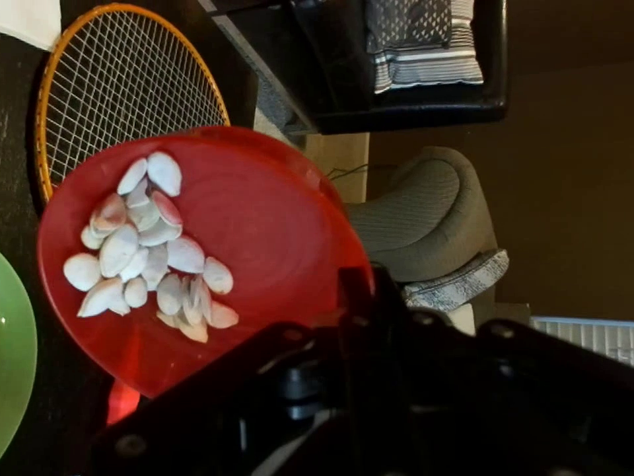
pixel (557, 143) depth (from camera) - 2.44 m.
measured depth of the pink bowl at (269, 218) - 0.18 m.
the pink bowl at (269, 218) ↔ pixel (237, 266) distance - 0.03 m.
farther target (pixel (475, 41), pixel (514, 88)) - Pixel (514, 88).
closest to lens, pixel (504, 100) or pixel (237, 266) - Pixel (237, 266).
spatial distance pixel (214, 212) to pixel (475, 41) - 1.60 m.
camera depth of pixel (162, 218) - 0.18 m.
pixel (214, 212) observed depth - 0.18 m.
